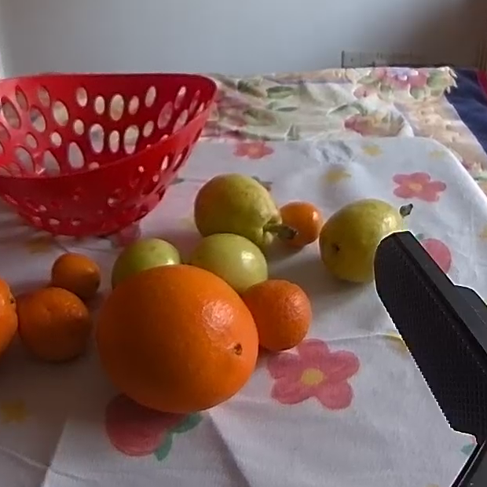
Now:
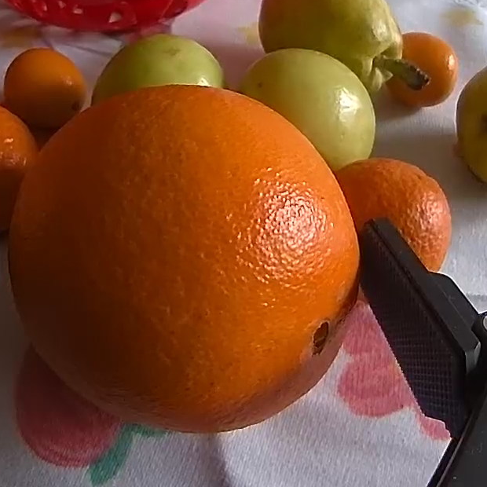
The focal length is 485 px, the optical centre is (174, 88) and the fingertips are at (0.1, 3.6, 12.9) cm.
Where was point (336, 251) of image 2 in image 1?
[240, 320]
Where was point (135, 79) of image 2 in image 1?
[137, 266]
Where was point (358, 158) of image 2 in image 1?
[257, 282]
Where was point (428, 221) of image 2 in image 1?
[292, 304]
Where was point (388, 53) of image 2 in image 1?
[271, 222]
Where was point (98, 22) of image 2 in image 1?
[94, 231]
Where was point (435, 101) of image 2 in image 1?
[311, 240]
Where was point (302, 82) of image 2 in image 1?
[221, 252]
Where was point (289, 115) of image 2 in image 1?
[215, 269]
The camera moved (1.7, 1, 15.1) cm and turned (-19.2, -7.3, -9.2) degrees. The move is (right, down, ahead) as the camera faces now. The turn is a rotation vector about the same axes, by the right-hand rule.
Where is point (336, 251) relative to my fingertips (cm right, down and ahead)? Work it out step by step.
Same point in image 1: (240, 320)
Lens distortion: too large to triangulate
Depth ≈ 8.8 cm
Right of the camera ≈ 3.2 cm
Down from the camera ≈ 3.2 cm
Offset = (right, down, depth) − fingertips = (3.2, 3.2, 8.8) − (0.1, 3.6, 12.9) = (3.1, -0.4, -4.1) cm
Between the fingers? maybe
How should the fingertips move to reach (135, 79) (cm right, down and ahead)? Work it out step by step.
Same point in image 1: (137, 266)
Lens distortion: too large to triangulate
Depth ≈ 15.0 cm
Right of the camera = (x − centre x) × depth ÷ focal length = (135 − 174) × 15.0 ÷ 485 = -1.2 cm
Down from the camera = (y − centre y) × depth ÷ focal length = (79 − 88) × 15.0 ÷ 485 = -0.3 cm
Offset = (right, down, depth) − fingertips = (-1.2, -0.3, 15.0) − (0.1, 3.6, 12.9) = (-1.3, -3.9, 2.1) cm
Between the fingers? no
